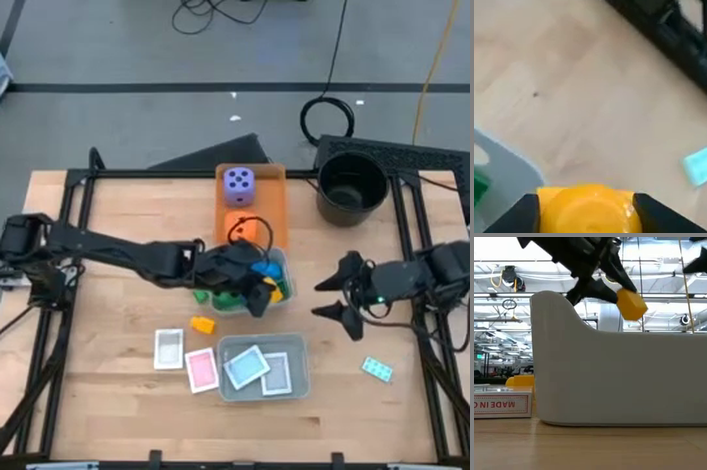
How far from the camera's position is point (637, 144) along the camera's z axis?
378 millimetres

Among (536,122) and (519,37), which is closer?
(536,122)

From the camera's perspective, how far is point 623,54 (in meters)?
0.435

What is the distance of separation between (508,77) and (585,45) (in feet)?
0.366

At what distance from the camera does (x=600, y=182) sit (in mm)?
328

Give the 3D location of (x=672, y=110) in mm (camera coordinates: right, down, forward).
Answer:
(93, -6, 438)

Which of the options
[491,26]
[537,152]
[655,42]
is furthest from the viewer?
[655,42]

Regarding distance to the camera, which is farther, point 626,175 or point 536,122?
point 626,175

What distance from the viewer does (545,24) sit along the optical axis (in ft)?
1.264

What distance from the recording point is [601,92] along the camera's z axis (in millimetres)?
384

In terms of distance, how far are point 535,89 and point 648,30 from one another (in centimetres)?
19.6

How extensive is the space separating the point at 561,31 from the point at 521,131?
0.138 meters

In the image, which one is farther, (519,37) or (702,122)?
(702,122)

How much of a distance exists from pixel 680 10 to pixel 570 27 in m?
0.165

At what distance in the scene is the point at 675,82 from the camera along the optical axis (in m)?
0.467

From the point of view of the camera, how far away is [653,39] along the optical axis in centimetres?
47.3

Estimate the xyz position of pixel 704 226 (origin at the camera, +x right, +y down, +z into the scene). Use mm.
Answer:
(114, 112, 377)

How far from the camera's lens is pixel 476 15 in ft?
1.112

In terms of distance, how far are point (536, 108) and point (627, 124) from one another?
10.3cm

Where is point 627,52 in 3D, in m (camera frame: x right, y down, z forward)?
(0.041, -0.073, 0.439)

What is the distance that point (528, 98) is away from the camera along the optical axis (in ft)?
1.073

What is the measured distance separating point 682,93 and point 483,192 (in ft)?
1.037

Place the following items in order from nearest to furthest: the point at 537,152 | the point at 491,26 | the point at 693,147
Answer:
the point at 537,152 < the point at 491,26 < the point at 693,147
